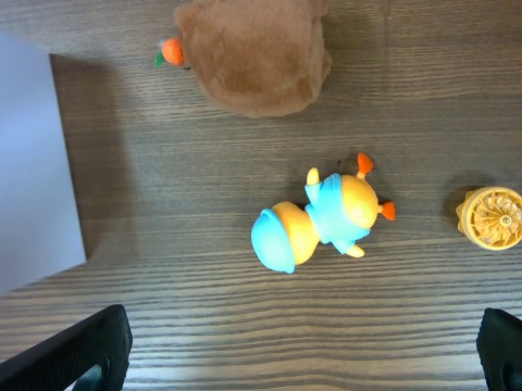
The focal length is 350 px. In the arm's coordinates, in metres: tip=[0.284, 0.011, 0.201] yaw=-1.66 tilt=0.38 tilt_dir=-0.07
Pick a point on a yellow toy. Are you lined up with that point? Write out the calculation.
Yellow toy: at (492, 211)
Going straight down, the gripper lands at: (309, 228)
Gap right in the picture ≈ 0.144 m
Gap up in the picture ≈ 0.014 m
Picture right, in the arm's axes = (cos(yaw), sin(yaw)) = (cos(-1.66), sin(-1.66)) = (-0.089, -0.996)
Picture up, in the arm's axes = (-sin(yaw), cos(yaw)) = (0.996, -0.089)
Move = gap right * picture right + gap up * picture up = 0.144 * (-0.089, -0.996) + 0.014 * (0.996, -0.089) = (0.001, -0.145) m
New position = tip + move = (0.284, 0.011) + (0.001, -0.145) = (0.285, -0.134) m
Distance to move = sqrt(0.001^2 + (-0.145)^2) = 0.145 m
Lined up (within 0.02 m)? 0.145 >= 0.02, so no
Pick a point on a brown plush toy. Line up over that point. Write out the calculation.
Brown plush toy: at (258, 58)
Going straight down, the gripper lands at: (309, 228)
Gap right in the picture ≈ -0.032 m
Gap up in the picture ≈ 0.113 m
Picture right, in the arm's axes = (cos(yaw), sin(yaw)) = (cos(-1.66), sin(-1.66)) = (-0.089, -0.996)
Picture up, in the arm's axes = (-sin(yaw), cos(yaw)) = (0.996, -0.089)
Move = gap right * picture right + gap up * picture up = -0.032 * (-0.089, -0.996) + 0.113 * (0.996, -0.089) = (0.115, 0.022) m
New position = tip + move = (0.284, 0.011) + (0.115, 0.022) = (0.399, 0.033) m
Distance to move = sqrt(0.115^2 + 0.022^2) = 0.117 m
Already lined up (within 0.02 m)? 0.117 >= 0.02, so no
